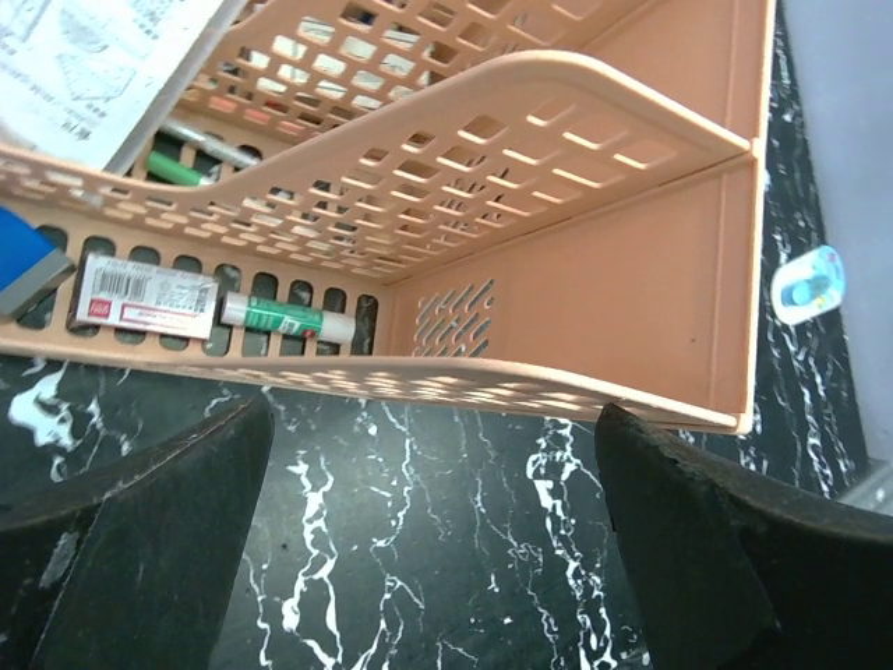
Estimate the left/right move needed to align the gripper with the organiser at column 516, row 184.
right: 3.2 centimeters

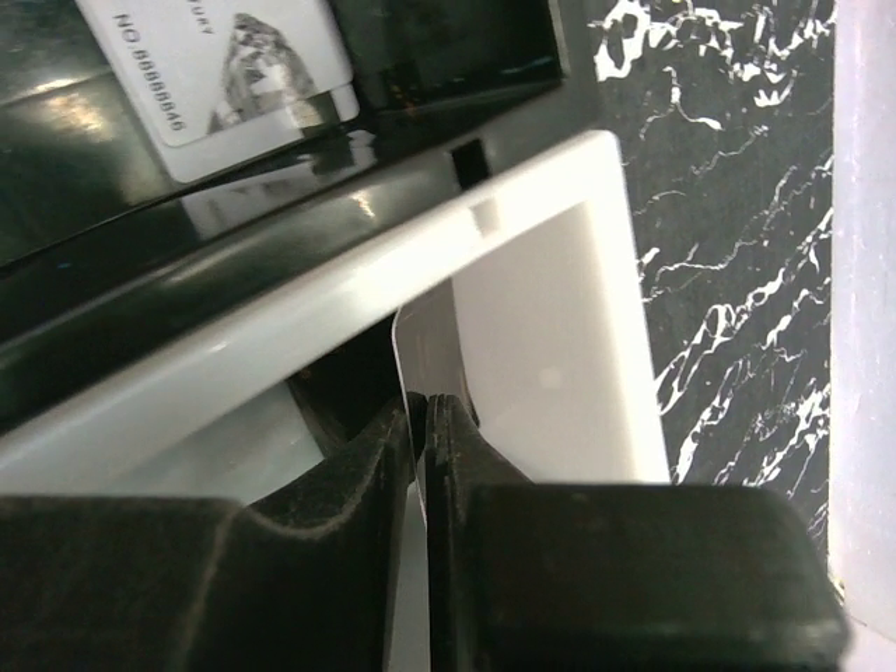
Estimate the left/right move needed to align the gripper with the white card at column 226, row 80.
left: 4.5 centimeters

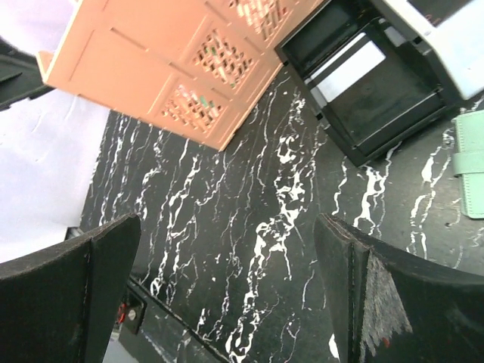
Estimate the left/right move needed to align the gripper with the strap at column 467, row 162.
right: 22.8 centimeters

